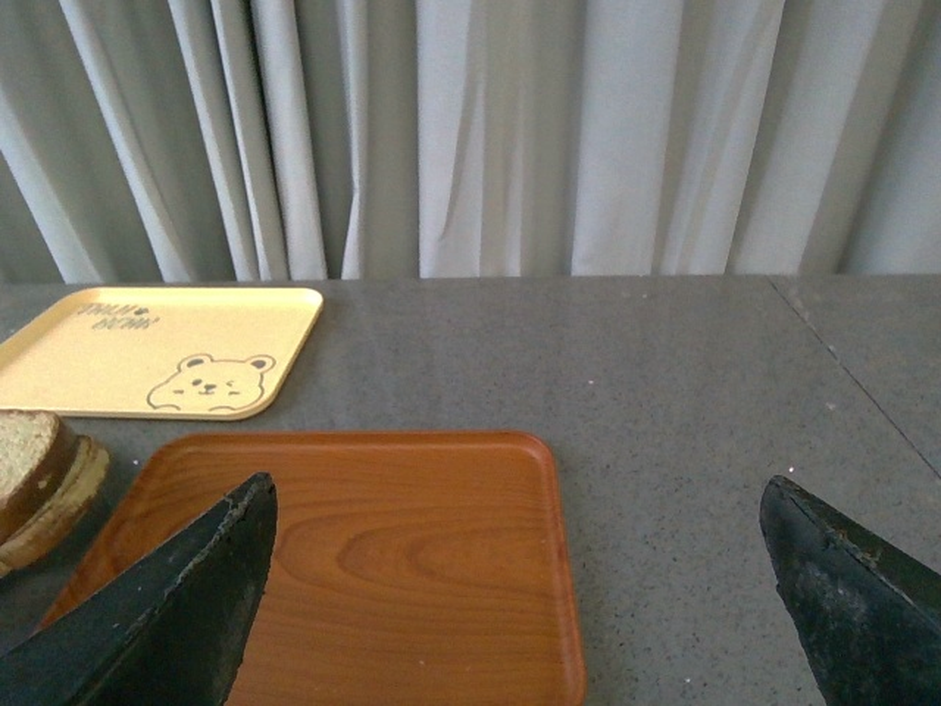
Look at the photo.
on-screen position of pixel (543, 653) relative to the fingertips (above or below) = below
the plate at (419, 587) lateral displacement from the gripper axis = left: 4 centimeters
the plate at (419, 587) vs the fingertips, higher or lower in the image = lower
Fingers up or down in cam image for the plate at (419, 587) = down
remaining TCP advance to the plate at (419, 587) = 16 centimeters
